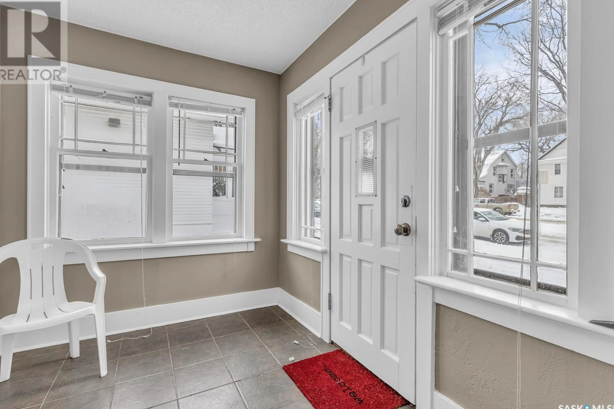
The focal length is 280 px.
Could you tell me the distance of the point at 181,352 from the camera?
218cm

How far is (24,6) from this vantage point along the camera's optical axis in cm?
218

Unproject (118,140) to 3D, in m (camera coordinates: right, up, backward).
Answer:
(-1.74, 0.59, -2.63)

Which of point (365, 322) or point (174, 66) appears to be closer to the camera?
point (365, 322)

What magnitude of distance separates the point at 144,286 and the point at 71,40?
2.20 m

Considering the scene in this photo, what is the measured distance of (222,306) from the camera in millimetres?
2953

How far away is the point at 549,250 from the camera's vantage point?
3.67 feet

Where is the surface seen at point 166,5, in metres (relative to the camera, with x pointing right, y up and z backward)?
(-1.06, 1.50, -2.15)

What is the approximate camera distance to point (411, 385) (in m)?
1.61

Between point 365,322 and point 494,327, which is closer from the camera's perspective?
point 494,327

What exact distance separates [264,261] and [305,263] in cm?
67

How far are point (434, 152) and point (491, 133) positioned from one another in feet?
0.88

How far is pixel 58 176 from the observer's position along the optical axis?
2.41 meters

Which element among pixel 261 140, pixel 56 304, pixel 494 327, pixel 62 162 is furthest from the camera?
pixel 261 140

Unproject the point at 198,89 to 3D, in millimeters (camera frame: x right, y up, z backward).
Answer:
(-1090, 1156, -2855)

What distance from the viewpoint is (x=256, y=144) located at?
124 inches

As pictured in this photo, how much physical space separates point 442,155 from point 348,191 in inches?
30.4

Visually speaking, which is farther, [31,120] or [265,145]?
[265,145]

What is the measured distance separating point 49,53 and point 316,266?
283 centimetres

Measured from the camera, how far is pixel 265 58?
115 inches

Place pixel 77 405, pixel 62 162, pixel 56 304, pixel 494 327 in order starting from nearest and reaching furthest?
pixel 494 327 < pixel 77 405 < pixel 56 304 < pixel 62 162

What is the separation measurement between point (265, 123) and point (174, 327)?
2266 mm

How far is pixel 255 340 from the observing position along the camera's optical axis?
2.38m
